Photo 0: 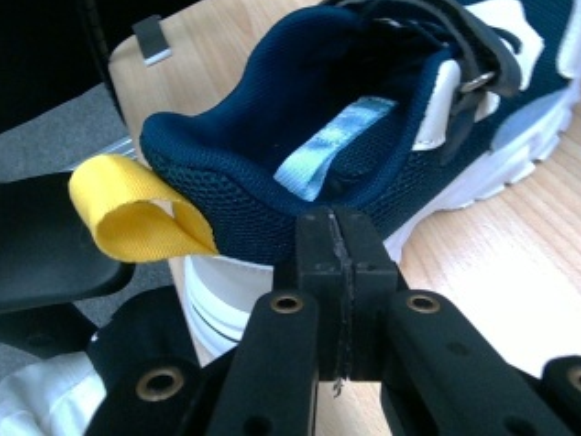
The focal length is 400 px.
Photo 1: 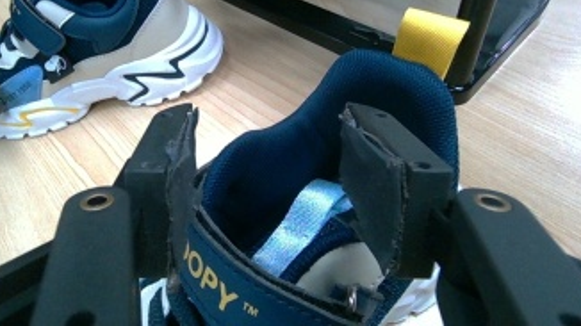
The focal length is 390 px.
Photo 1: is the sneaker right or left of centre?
Left
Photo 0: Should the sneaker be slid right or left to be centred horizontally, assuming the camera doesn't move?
Left
